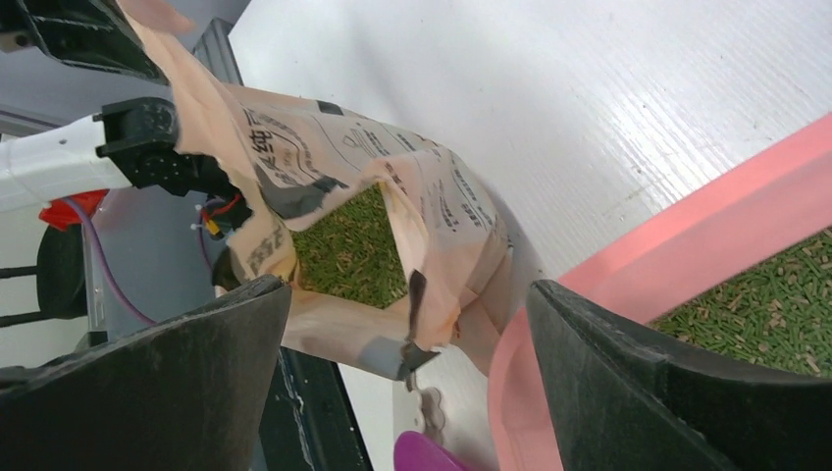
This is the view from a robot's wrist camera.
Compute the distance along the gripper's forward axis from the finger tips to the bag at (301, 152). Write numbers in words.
nine centimetres
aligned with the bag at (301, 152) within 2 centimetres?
nope
